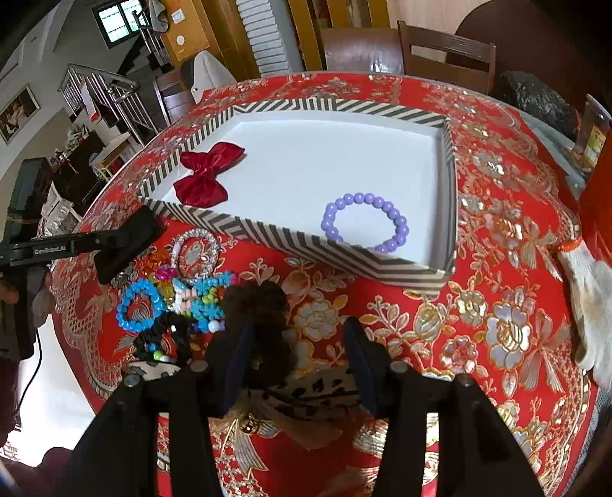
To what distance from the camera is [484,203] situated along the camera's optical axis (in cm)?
17.0

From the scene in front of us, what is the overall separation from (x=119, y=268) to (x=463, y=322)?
33.4 cm

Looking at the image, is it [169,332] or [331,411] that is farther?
[169,332]

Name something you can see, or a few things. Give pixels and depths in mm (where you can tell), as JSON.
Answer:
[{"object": "blue bead bracelet", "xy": [137, 306]}, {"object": "dark fuzzy scrunchie", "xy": [263, 324], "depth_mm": 137}, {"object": "red embroidered tablecloth", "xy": [496, 306]}, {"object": "rhinestone bangle", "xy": [195, 248]}, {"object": "red velvet bow", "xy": [209, 173], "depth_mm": 249}, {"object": "purple bead bracelet", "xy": [365, 221]}]

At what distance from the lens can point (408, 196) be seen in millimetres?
189

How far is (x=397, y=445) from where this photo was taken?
1.68 inches

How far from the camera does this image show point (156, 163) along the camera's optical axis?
0.36 meters

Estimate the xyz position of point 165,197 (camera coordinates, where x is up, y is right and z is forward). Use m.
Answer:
(0.088, -0.176, 0.275)

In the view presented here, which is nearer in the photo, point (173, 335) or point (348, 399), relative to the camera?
point (348, 399)

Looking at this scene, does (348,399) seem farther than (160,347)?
No

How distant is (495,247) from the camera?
5.75 inches

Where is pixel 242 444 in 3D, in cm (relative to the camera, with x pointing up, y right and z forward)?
(-11.9, -3.4, 11.5)

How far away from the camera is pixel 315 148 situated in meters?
0.25

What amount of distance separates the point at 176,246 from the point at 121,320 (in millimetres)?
95

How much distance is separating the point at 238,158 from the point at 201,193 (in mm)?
81

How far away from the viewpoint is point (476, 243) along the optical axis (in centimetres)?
15.3

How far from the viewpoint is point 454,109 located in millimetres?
280

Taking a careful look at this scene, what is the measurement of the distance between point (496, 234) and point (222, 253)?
9.85 inches
